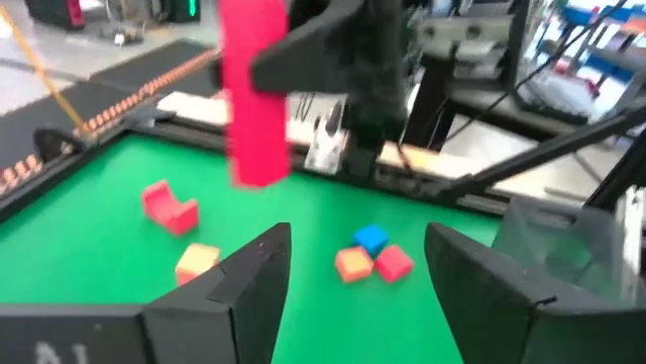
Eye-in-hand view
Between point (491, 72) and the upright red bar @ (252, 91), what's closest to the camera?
the upright red bar @ (252, 91)
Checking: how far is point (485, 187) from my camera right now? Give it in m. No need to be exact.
0.48 metres
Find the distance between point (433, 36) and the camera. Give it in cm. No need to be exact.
16 centimetres
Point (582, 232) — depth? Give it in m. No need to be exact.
0.43 metres
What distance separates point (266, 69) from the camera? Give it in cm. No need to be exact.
13 centimetres
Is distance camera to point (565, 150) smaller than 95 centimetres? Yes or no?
yes
